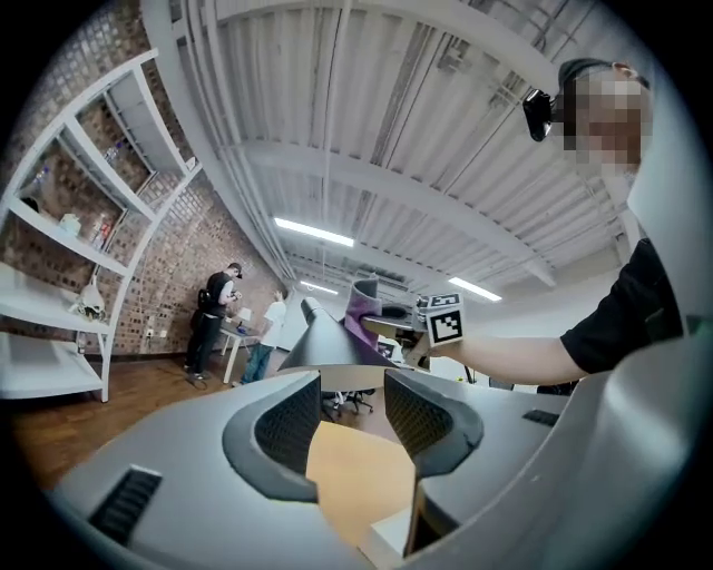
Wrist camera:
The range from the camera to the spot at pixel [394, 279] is 4.240 metres.
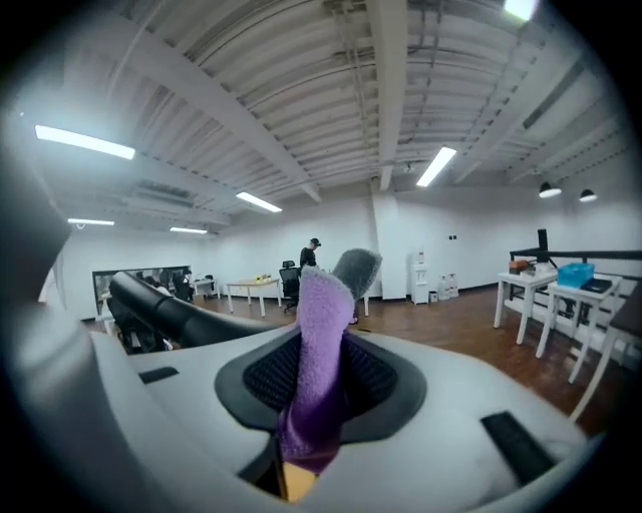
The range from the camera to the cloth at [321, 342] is 0.091 metres.
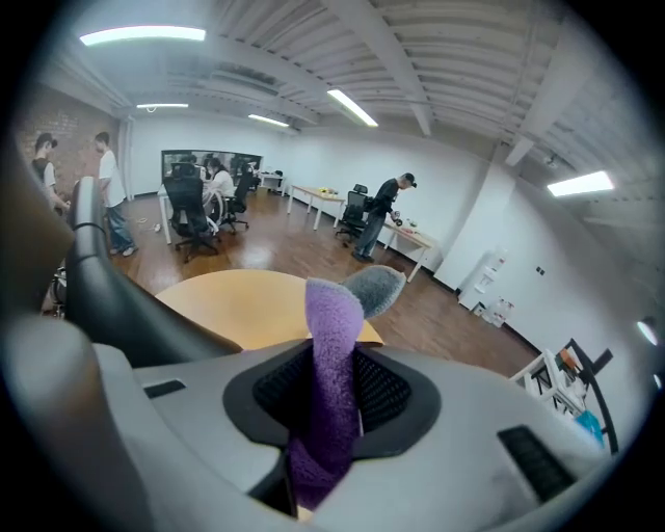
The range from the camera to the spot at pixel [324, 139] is 3.801 metres.
